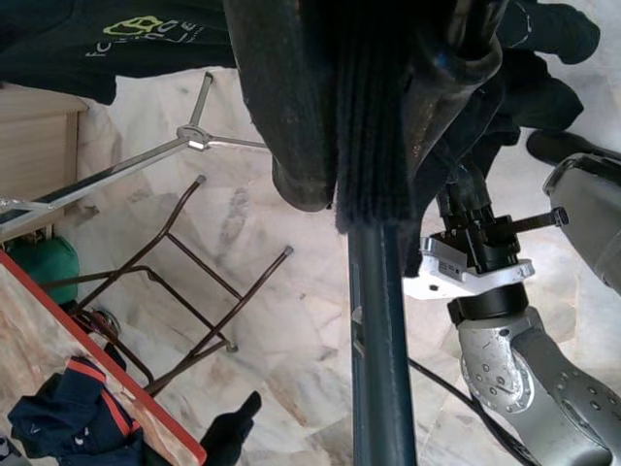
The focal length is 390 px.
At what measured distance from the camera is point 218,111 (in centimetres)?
118.4

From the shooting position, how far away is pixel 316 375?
1.483 m

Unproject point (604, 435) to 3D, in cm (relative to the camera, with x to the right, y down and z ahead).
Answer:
(17.6, 11.8, 23.2)

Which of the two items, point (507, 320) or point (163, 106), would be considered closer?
point (507, 320)

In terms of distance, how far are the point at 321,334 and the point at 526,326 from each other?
3.741ft

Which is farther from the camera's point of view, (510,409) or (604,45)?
(604,45)

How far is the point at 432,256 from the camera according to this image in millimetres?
287

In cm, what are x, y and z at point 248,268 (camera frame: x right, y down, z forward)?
(-22.8, 10.7, 142.5)

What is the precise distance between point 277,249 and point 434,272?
42.06 inches

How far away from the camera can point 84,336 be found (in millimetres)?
778

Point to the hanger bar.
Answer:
(379, 330)

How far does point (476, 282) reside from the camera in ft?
0.967

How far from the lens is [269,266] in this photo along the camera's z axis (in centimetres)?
129.6

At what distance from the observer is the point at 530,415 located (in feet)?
0.875

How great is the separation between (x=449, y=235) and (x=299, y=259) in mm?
992

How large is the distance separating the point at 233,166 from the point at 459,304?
3.373 ft

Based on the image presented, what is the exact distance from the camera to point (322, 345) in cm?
140.8

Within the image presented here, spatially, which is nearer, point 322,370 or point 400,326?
point 400,326
